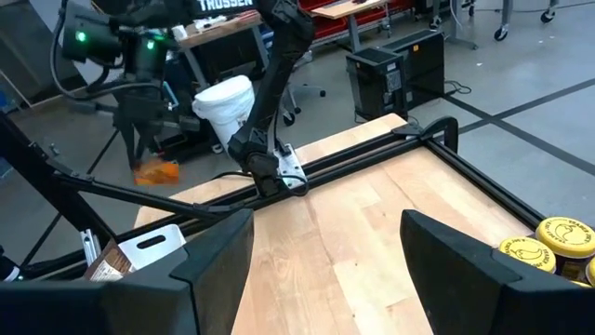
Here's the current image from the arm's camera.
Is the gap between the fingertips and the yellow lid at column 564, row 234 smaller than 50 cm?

yep

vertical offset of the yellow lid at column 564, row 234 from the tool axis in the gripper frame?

12.2 cm down

